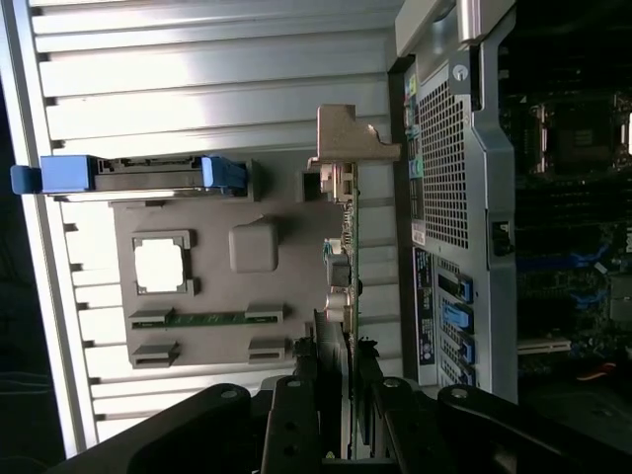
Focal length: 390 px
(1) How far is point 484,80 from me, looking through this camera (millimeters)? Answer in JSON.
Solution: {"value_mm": 222}
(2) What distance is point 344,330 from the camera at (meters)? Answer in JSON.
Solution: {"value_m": 0.148}
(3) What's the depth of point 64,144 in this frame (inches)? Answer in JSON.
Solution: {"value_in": 14.6}
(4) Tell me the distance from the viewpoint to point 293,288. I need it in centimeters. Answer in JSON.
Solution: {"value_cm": 38.4}
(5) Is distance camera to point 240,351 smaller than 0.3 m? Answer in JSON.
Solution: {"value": false}
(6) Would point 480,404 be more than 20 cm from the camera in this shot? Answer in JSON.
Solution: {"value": false}
